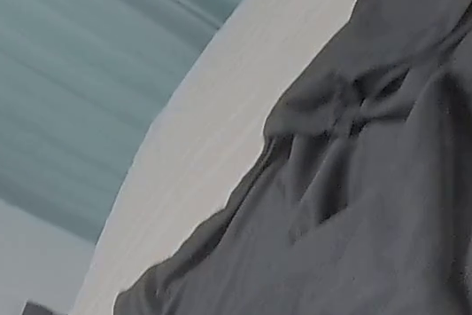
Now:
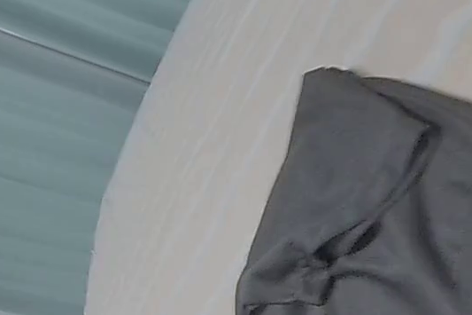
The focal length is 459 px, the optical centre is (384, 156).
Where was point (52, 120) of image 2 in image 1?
[122, 42]
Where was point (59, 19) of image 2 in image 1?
out of view
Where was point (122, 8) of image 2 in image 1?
out of view
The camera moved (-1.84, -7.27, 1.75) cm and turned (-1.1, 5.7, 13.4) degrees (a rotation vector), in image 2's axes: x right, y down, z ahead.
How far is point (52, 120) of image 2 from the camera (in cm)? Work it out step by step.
In image 1: (122, 42)
Lens distortion: too large to triangulate
Depth ≈ 151.8 cm
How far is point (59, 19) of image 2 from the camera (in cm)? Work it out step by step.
In image 1: out of view, so can't triangulate
Depth ≈ 131.6 cm
